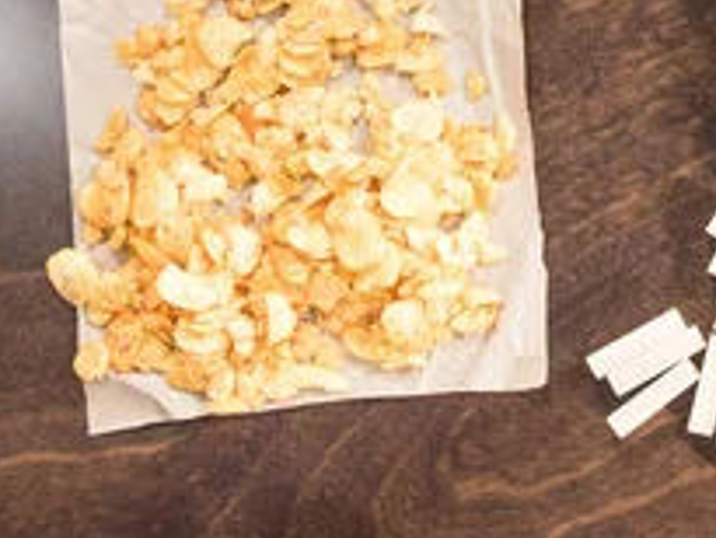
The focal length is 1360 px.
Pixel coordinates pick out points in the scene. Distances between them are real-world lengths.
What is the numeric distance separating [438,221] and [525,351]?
173 millimetres

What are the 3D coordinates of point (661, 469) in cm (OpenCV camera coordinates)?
(33, 22, 145)

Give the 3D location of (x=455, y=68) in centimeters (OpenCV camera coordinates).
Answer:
(11, -23, 153)

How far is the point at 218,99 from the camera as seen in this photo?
159 cm

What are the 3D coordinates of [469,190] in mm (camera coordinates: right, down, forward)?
(122, -86, 1491)

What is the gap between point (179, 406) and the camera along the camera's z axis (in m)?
1.57

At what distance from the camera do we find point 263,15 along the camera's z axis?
1587 millimetres

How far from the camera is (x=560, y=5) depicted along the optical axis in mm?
1504

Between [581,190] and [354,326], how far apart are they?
291 millimetres

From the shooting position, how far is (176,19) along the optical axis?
1.60 meters

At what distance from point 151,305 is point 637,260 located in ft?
1.77

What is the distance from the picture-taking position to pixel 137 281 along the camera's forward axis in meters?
1.58

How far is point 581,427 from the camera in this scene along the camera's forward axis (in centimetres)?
147

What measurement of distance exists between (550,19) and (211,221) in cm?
44

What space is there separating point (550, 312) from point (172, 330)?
1.36ft

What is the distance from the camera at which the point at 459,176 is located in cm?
150

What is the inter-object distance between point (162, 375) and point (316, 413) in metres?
0.18

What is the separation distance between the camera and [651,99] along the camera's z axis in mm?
1479
